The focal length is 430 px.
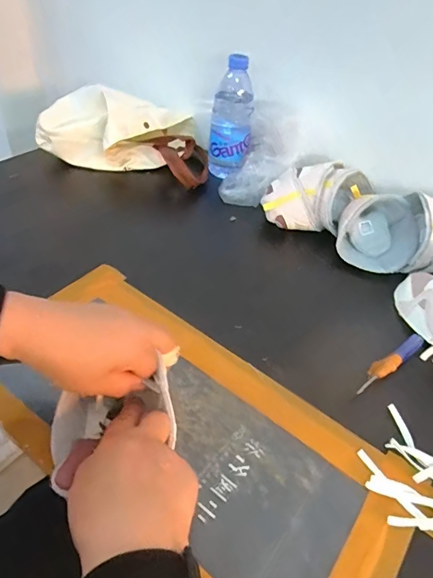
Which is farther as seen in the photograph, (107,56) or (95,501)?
(107,56)

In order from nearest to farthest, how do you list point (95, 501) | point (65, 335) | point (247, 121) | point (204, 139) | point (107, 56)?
1. point (95, 501)
2. point (65, 335)
3. point (247, 121)
4. point (204, 139)
5. point (107, 56)

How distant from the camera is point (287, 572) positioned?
321mm

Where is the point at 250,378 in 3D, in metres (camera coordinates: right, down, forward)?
(0.037, 0.095, 0.456)

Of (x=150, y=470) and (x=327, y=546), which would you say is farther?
(x=327, y=546)

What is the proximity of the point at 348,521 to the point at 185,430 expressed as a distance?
0.157m

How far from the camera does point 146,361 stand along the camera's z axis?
0.367 metres

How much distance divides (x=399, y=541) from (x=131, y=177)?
0.653 meters

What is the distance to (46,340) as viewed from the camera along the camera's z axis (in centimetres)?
31.4

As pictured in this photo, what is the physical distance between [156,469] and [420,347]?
1.154 ft

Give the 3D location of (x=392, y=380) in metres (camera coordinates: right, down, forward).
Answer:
(0.199, 0.103, 0.481)

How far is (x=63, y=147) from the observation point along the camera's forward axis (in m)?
0.737

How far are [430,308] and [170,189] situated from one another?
45.3 centimetres

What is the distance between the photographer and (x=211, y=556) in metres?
0.326

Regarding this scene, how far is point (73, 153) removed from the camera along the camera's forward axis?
0.741 m

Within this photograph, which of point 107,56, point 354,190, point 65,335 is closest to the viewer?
point 65,335

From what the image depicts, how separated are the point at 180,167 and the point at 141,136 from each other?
93mm

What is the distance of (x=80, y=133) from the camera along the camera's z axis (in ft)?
2.402

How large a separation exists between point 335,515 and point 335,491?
2.0 centimetres

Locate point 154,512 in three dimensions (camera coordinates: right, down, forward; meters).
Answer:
(-0.039, 0.139, 0.265)

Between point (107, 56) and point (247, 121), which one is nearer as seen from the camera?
point (247, 121)

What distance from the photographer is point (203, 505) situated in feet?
1.146

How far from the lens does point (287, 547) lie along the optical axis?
0.333 m
